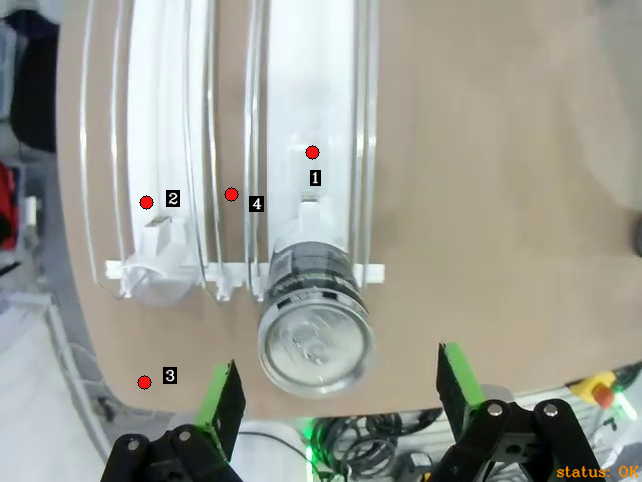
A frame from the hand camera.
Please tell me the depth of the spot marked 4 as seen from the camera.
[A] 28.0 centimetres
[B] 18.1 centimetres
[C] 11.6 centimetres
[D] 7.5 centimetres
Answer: A
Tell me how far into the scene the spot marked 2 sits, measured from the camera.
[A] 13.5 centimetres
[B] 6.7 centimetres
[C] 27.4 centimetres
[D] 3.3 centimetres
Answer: C
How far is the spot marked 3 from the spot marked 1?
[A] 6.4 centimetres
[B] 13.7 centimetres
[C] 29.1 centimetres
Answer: C
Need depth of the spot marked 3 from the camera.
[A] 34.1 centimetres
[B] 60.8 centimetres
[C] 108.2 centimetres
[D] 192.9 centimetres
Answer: A
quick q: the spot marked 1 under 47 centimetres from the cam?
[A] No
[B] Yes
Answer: B
